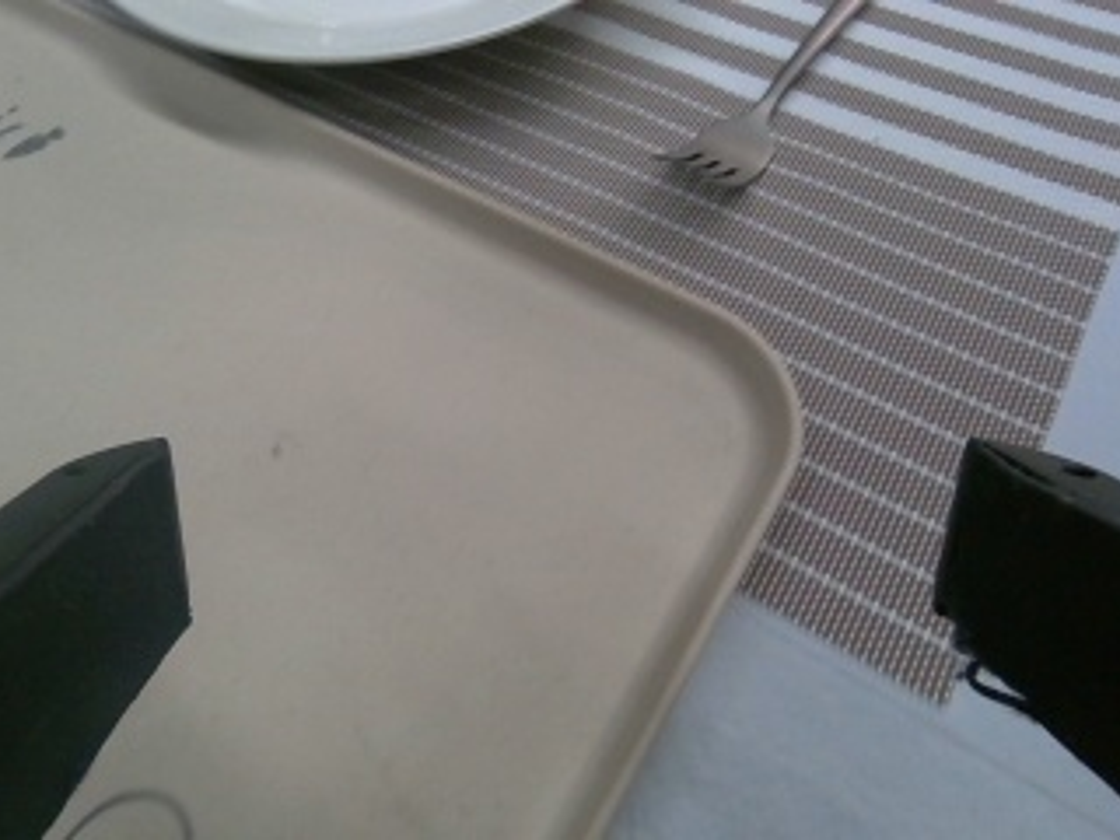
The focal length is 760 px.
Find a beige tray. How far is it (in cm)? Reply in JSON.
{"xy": [481, 432], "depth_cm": 19.0}
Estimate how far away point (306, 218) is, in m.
0.226
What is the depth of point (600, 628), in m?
0.166
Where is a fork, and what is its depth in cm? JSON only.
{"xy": [729, 148], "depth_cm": 23.3}
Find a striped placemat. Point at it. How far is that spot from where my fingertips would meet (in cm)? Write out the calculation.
Where the fingertips would meet: at (548, 463), depth ≈ 11.2 cm
Striped placemat: at (908, 253), depth ≈ 21.3 cm
Ahead = object depth − fingertip depth = 21.3 − 11.2 = 10.1 cm
Right of the fingertips ≈ 10.9 cm
Down from the fingertips ≈ -5.3 cm
Distance = √(ahead² + right² + down²) = √(10.1² + 10.9² + (-5.3)²) = 15.8 cm
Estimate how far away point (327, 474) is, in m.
0.187
